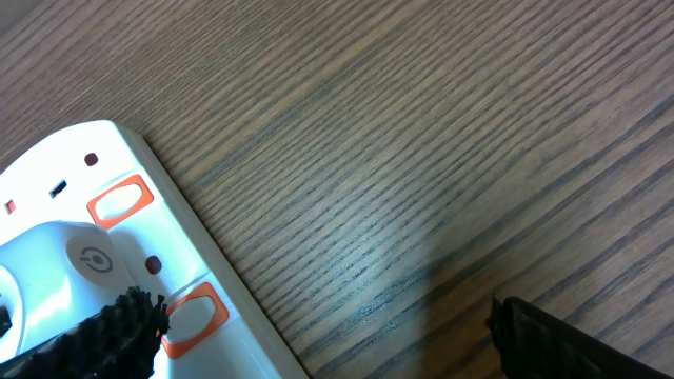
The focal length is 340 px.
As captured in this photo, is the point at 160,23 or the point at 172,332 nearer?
the point at 172,332

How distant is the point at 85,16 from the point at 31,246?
0.555 feet

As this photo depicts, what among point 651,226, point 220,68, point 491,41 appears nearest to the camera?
point 651,226

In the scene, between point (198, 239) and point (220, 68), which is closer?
point (198, 239)

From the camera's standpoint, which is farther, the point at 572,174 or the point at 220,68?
the point at 220,68

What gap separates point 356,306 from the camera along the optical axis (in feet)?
0.408

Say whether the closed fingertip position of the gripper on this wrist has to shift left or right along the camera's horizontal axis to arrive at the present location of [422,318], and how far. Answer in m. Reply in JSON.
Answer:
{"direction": "right", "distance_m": 0.031}

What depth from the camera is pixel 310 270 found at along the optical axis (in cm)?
13.2

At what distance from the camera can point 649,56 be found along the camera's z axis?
123 mm

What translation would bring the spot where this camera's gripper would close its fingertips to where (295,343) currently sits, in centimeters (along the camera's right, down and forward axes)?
(-1.4, 2.3, 3.1)

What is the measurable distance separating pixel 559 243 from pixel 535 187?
20 millimetres

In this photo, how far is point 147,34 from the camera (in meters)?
0.184

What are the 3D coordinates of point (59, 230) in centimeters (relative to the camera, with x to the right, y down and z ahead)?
(-7.9, 1.2, 9.7)

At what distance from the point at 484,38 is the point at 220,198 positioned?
0.426ft

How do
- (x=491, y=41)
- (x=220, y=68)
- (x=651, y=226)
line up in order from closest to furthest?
(x=651, y=226)
(x=491, y=41)
(x=220, y=68)

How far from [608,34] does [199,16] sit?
18.5cm

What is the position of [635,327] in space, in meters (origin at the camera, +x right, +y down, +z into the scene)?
(0.093, 0.043, 0.104)

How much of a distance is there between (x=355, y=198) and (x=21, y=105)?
199 mm

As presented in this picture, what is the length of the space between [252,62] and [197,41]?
0.036 m

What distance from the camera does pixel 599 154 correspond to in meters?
0.119

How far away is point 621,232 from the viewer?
0.111m

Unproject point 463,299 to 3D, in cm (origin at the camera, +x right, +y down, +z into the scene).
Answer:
(4.5, 3.8, 11.7)

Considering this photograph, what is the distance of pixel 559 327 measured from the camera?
0.073 metres

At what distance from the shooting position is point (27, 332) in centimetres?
8.5

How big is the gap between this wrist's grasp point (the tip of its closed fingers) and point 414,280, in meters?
0.040

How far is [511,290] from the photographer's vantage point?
115mm

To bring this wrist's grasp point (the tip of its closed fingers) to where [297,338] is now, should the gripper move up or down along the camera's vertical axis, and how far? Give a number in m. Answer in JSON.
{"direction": "down", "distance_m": 0.021}
